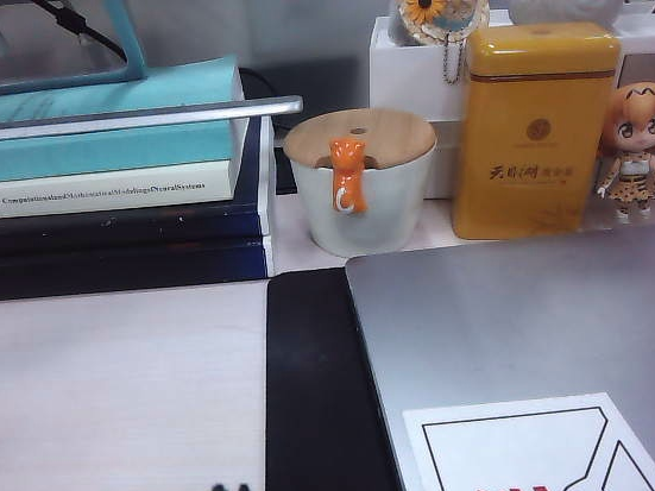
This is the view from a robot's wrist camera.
Should someone behind the camera, looking the same way, grab the yellow tin at (537, 125) with their left or right hand if they want to reach across their body?
=> left
After a pan to centre the yellow tin at (537, 125) that goes twice as far as needed, on which side of centre does the yellow tin at (537, 125) end up, left or right?
=> left
